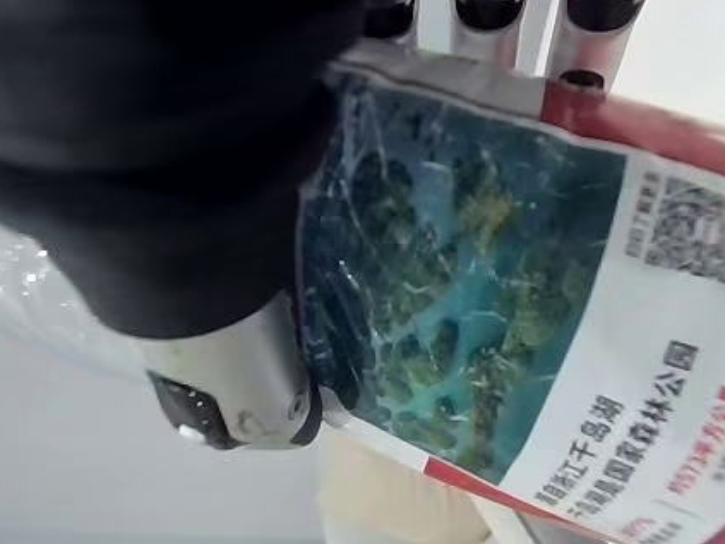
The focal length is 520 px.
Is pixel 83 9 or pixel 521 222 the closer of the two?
pixel 83 9

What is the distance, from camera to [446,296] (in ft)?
0.245

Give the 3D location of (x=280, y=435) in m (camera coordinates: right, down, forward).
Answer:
(-0.013, 0.025, 0.082)

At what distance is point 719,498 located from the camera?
0.235ft

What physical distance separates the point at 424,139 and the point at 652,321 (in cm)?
4.1

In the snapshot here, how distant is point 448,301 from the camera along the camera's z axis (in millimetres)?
75

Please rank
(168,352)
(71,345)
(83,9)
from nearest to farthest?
(83,9)
(168,352)
(71,345)

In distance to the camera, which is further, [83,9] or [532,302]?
[532,302]

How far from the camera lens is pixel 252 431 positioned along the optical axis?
0.079 m

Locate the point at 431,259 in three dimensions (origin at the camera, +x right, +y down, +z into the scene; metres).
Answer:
(0.010, -0.002, 0.075)

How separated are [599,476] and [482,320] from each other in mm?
29

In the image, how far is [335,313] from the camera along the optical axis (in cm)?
8.2

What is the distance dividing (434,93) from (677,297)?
0.046 m

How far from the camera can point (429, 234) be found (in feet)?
0.246

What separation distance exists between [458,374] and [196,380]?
3.7 cm

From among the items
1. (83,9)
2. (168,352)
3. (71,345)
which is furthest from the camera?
(71,345)

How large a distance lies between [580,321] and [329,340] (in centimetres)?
3.8

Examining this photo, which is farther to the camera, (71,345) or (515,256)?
(71,345)

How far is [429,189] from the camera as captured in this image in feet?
0.247

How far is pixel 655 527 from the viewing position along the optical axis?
0.258 feet

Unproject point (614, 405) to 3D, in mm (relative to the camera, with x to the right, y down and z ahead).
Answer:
(35, 18, 70)

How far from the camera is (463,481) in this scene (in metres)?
0.086
